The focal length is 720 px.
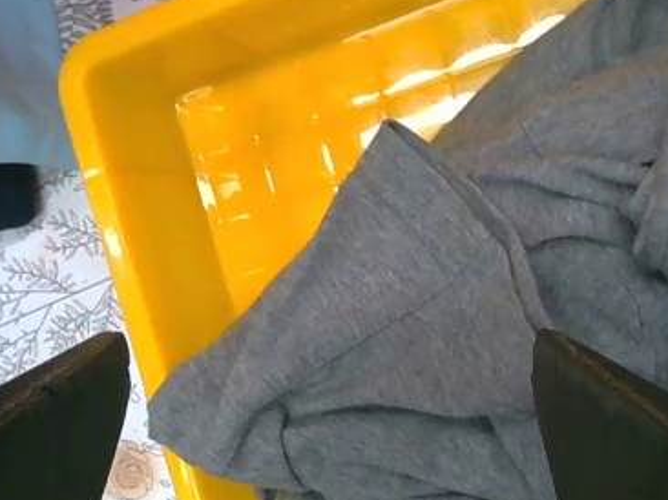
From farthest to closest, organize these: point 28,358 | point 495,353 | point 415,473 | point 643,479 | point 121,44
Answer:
point 28,358 → point 121,44 → point 415,473 → point 495,353 → point 643,479

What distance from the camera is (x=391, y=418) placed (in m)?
0.225

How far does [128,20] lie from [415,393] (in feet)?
0.532

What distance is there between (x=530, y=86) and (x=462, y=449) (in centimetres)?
12.8

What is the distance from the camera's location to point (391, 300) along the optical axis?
0.224 meters

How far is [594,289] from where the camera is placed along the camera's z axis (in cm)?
22.5

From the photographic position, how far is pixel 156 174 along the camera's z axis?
28.9cm

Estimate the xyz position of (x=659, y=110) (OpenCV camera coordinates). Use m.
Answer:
(0.095, -0.041, 0.208)

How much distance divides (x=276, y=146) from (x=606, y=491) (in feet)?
0.724

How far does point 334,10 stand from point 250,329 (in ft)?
0.399

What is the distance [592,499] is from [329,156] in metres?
0.203

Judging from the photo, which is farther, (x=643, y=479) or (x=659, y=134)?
(x=659, y=134)

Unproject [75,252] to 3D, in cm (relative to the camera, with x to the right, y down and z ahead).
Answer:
(-12.2, 0.1, 33.9)

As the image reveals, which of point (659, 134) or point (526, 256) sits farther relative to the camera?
point (526, 256)

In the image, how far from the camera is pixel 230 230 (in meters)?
0.312

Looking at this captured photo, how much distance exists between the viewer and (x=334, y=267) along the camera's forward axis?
235mm

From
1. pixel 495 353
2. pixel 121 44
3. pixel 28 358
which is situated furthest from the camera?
pixel 28 358

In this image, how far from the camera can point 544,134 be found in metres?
0.228

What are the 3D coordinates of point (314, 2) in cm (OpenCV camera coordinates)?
(-0.7, -8.8, 25.6)

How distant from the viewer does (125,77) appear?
10.79 inches

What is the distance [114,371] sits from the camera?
0.139 m

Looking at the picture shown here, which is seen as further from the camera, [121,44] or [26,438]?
[121,44]

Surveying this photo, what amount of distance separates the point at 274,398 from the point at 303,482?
3.1cm
